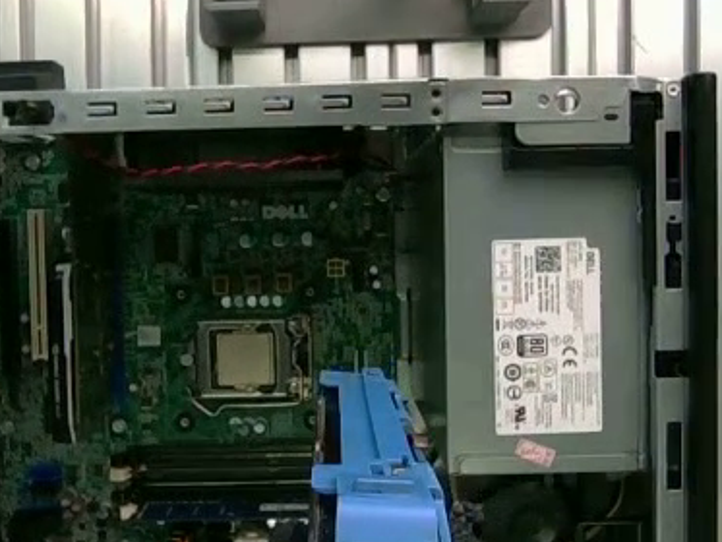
distance from camera to the point at x=562, y=320?
Answer:
31 cm
Is the point at x=302, y=326 further away from the camera than the point at x=482, y=417?
Answer:
yes
Depth-wise, how much farther is the point at x=622, y=301 than the point at x=395, y=541?
Answer:
18 cm
Compared with the point at x=599, y=494, is the grey power supply box near x=539, y=304 closer to the camera?
Answer:
yes
Give me the range from the camera to the point at x=500, y=285.
Answer:
31 cm
how far is the point at x=622, y=301 from the grey power supply box near x=539, y=304 in real life
Answer:
3 cm
Calculate the distance from the point at x=562, y=320 to the point at x=302, y=326.
Answer:
17 cm
